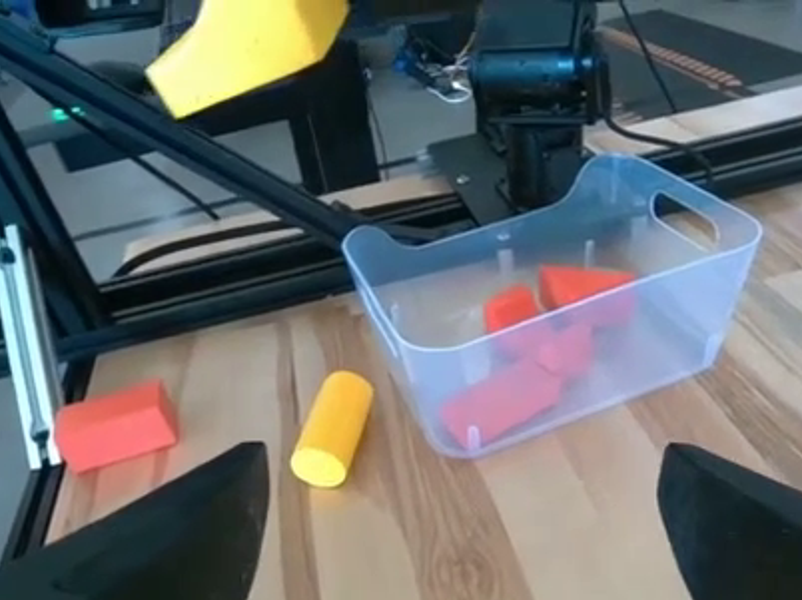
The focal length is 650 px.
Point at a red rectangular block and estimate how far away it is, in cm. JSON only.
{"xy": [114, 425], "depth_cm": 36.5}
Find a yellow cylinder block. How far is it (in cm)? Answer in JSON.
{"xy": [332, 427], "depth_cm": 34.1}
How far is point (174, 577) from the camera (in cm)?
7.2
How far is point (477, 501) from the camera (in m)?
0.318
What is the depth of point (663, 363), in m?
0.344
